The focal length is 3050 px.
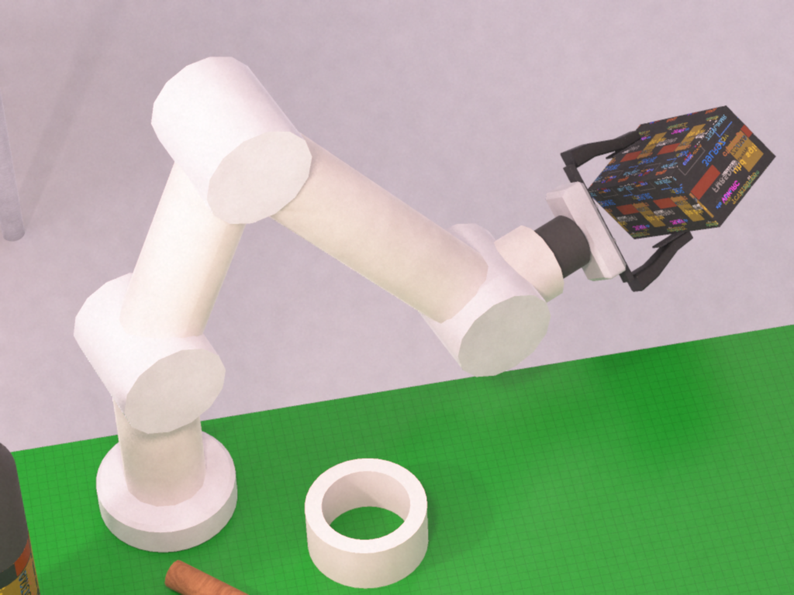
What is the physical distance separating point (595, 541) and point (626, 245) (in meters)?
1.13

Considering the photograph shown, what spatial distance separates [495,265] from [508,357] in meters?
0.08

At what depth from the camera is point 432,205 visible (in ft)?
12.37

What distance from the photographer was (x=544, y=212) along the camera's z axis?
3.76 metres

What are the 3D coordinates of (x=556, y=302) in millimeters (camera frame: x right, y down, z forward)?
(191, 6, 3652)

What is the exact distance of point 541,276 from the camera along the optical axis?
2.64 m

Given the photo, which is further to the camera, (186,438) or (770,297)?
(770,297)

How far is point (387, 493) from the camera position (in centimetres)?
263.8

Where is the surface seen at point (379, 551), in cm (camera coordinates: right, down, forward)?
(-1.5, 21.3, 256.2)

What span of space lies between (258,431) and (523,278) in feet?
0.94

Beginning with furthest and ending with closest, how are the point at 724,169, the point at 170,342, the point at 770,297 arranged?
the point at 770,297, the point at 724,169, the point at 170,342

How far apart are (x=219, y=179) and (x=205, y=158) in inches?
0.76

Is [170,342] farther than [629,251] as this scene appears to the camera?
No

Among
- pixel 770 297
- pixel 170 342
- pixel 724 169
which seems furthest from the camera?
pixel 770 297

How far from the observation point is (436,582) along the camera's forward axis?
259.8 centimetres

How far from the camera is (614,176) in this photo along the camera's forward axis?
275.5 centimetres

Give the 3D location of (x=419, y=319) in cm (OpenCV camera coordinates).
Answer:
(2.7, 2.6, 364.0)

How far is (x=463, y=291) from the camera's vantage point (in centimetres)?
258.8

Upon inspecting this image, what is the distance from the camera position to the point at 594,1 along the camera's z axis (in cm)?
402.2

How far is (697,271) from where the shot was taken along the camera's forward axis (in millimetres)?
3680

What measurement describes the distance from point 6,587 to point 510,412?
1.708 ft

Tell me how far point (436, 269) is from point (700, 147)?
26.9cm
